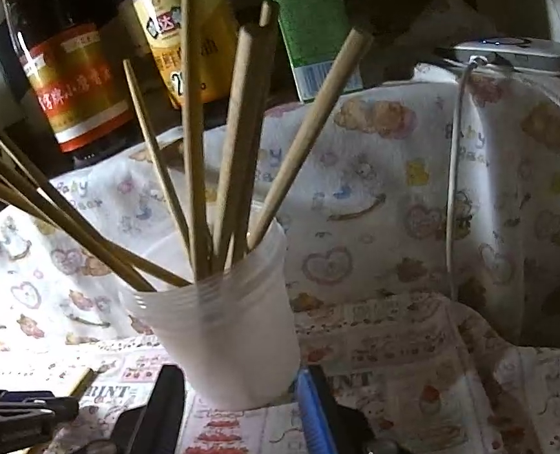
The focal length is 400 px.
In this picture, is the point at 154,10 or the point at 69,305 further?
the point at 69,305

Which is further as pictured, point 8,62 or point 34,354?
point 34,354

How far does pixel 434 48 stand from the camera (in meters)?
0.262

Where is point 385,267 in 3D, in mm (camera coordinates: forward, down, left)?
(275, 28, -76)

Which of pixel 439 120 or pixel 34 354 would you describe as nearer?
pixel 439 120

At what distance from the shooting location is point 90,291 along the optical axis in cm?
29.2

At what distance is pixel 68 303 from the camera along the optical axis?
30.3cm

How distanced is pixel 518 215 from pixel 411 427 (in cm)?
15.2

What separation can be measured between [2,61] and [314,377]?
13.39 inches

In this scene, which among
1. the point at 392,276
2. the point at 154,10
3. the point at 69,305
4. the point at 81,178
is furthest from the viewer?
the point at 69,305

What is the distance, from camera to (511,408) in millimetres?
181

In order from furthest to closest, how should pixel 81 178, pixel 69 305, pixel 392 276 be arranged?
pixel 69 305, pixel 392 276, pixel 81 178

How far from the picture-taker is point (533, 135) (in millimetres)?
213

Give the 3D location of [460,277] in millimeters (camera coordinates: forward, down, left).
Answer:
(274, 35, -136)

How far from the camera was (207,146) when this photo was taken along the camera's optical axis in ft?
0.774

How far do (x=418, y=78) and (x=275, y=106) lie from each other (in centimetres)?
9.4

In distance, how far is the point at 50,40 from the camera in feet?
0.732

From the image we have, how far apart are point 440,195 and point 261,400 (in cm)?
17.4

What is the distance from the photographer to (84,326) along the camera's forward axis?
316 mm

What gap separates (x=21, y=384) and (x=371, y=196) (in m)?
0.344

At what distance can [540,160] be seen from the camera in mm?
223

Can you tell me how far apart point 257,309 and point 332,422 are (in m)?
0.113

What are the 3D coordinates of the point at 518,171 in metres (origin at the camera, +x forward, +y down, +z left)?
(0.224, -0.040, -0.156)
